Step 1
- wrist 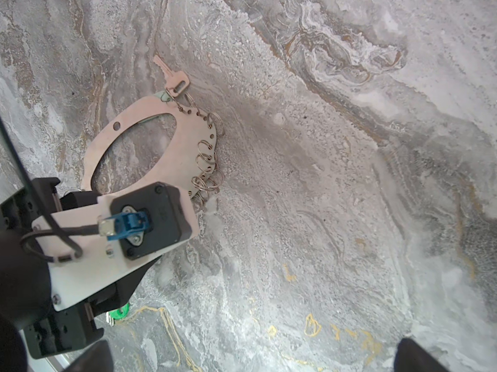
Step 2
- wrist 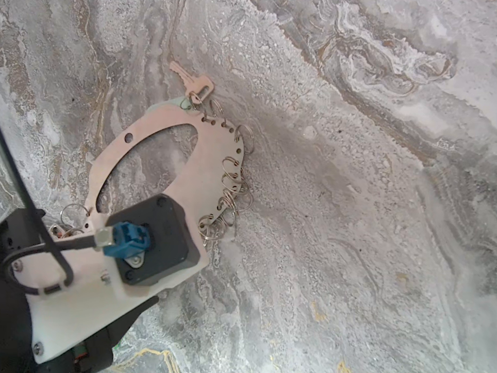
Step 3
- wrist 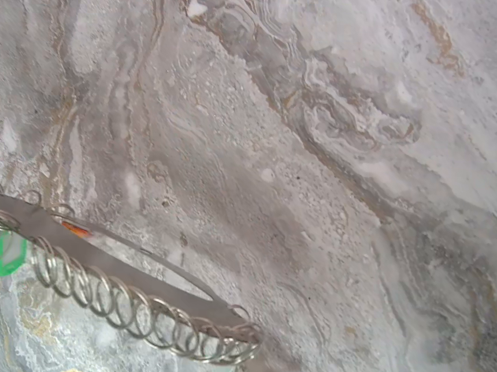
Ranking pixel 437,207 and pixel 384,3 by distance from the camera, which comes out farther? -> Pixel 384,3.
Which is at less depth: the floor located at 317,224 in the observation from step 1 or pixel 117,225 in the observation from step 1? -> Pixel 117,225 in the observation from step 1.
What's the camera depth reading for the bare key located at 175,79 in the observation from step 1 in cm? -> 29.3 cm.
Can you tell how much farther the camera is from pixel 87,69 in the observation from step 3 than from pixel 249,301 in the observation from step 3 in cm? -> 8.7 cm.
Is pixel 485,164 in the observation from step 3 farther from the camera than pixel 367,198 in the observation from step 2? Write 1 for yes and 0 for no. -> 1
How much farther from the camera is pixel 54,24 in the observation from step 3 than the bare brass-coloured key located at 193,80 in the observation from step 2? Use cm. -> 8.1 cm.
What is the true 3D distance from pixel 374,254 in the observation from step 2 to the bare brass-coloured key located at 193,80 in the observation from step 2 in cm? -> 20.7 cm.
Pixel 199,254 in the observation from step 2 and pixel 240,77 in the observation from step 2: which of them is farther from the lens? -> Pixel 240,77 in the observation from step 2.
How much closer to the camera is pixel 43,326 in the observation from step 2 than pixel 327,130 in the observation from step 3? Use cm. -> 14.9 cm.
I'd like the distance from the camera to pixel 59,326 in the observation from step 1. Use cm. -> 17.8 cm.
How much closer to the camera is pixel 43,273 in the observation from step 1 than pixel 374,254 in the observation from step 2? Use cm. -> 7.0 cm.
